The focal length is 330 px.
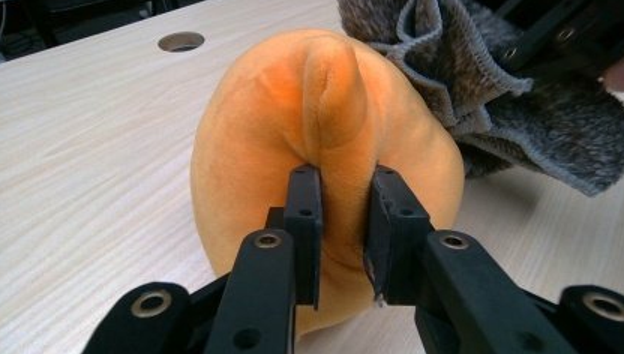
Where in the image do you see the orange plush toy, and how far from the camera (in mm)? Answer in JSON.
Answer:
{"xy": [326, 146], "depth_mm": 94}

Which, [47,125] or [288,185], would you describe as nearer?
[288,185]

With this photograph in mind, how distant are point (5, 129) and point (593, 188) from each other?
0.39 metres

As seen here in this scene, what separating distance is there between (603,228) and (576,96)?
0.12m

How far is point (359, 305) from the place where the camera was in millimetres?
114

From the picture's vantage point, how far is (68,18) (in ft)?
3.32

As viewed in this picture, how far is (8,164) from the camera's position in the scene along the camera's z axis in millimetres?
229

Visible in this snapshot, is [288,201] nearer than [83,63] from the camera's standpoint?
Yes

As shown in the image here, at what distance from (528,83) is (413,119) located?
5.9 cm

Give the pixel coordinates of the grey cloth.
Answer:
(506,92)

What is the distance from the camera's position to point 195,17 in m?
0.41

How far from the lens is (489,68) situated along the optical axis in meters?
0.13

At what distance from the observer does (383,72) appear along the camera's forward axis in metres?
0.12

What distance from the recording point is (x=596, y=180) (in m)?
0.15

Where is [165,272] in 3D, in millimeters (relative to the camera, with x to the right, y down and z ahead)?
(-80, 52, 178)

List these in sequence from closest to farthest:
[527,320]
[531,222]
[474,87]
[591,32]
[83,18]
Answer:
1. [527,320]
2. [591,32]
3. [474,87]
4. [531,222]
5. [83,18]

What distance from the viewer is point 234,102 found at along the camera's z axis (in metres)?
0.11

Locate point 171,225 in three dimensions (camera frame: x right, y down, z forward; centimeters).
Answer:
(-8.5, 3.0, 19.8)

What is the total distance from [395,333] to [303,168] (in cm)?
10.9
